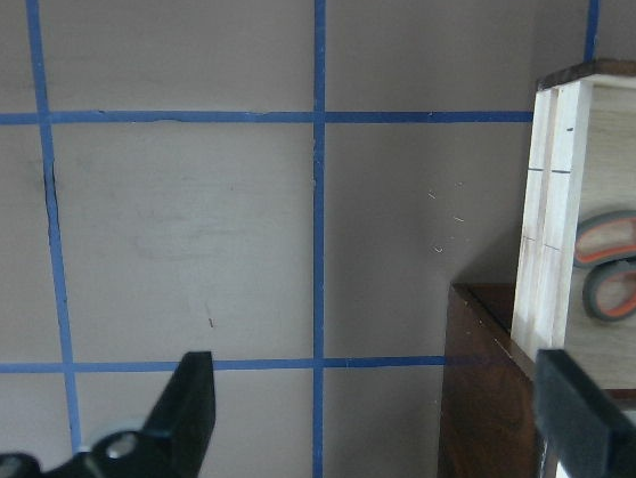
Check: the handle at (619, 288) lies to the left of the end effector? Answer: No.
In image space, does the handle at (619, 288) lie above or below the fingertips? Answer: Above.
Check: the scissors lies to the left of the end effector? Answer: No.
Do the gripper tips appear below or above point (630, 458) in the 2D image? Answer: Above.
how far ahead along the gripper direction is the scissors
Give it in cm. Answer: 22 cm.
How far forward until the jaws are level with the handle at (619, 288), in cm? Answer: 23 cm.
